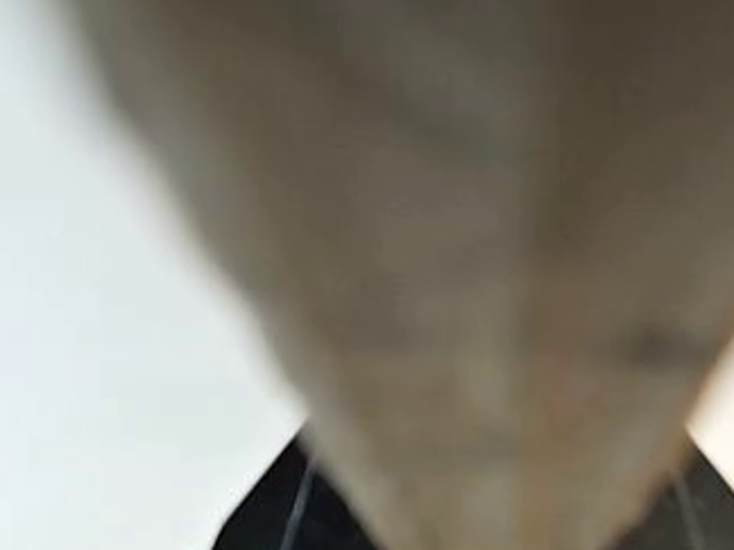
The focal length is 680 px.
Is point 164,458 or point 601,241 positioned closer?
point 601,241

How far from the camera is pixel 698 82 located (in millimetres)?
30

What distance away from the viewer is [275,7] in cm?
3.3

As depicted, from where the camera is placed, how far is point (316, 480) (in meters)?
0.066

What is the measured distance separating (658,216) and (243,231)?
2.3 cm

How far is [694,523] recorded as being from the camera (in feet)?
0.184

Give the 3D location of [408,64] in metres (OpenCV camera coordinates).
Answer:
(0.002, -0.010, 0.033)

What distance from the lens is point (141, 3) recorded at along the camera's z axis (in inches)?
1.36

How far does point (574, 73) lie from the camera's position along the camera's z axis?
0.101 feet

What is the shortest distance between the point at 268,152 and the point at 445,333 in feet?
0.050

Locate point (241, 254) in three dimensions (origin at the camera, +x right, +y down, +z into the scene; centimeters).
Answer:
(-0.7, -0.1, 4.2)

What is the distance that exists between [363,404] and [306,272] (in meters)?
0.012

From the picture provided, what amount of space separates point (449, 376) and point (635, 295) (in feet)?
0.045

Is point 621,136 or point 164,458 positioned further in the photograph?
point 164,458

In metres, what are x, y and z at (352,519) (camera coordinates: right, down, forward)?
(-0.001, 0.022, 0.062)

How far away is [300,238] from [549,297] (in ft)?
0.049

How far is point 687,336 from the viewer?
0.132ft

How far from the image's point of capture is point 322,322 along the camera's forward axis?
0.145 ft

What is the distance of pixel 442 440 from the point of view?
0.166ft
